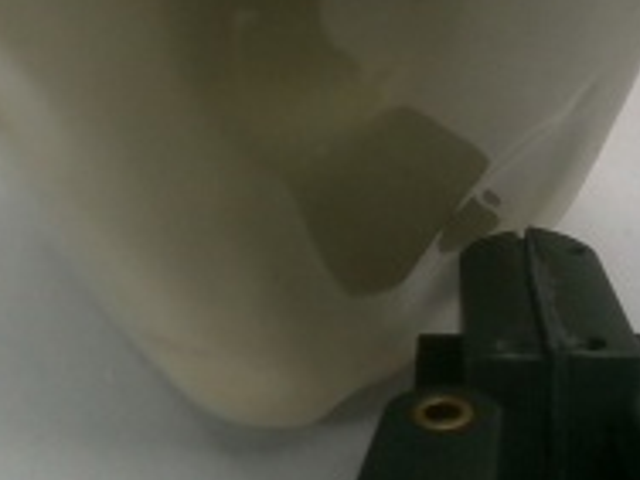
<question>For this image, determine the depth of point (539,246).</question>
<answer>9.6 cm</answer>
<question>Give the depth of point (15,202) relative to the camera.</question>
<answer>14.7 cm</answer>
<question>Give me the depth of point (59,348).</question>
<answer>13.2 cm</answer>
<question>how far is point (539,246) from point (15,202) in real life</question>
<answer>9.8 cm</answer>
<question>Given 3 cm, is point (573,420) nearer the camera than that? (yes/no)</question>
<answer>no</answer>
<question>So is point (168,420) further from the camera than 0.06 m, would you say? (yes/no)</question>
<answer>yes</answer>
